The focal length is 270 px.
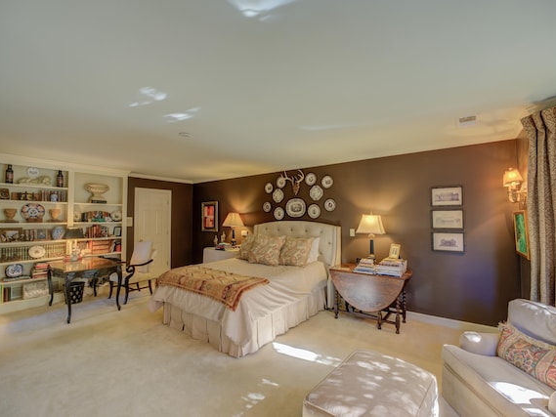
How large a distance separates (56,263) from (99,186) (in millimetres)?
1413

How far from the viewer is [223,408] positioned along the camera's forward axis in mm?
1857

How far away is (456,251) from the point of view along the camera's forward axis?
125 inches

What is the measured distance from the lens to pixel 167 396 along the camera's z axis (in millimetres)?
1982

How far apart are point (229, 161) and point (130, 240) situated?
2750 millimetres

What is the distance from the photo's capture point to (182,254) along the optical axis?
6.12m

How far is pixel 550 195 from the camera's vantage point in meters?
2.08

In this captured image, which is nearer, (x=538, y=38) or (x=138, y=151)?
(x=538, y=38)

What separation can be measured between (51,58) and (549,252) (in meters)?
3.62

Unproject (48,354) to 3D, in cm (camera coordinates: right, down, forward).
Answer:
(-219, 140, 256)

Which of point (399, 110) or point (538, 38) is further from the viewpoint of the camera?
point (399, 110)

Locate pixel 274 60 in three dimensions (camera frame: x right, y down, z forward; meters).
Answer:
(-0.02, -0.84, 1.50)

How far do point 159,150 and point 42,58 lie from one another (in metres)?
2.02

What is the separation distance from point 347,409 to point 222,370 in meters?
1.39

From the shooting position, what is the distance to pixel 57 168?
14.0ft

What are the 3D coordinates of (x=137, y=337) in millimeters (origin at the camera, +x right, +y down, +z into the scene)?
(-1545, 1416, 2936)

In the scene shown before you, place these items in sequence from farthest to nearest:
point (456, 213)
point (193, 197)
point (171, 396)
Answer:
point (193, 197) > point (456, 213) > point (171, 396)

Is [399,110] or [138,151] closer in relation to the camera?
[399,110]

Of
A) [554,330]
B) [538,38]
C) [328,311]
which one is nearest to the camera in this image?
[538,38]

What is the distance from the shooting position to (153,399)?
1952mm

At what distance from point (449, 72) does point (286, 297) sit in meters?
2.55

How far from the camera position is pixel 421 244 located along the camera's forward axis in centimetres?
341

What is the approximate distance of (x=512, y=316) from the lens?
1885mm
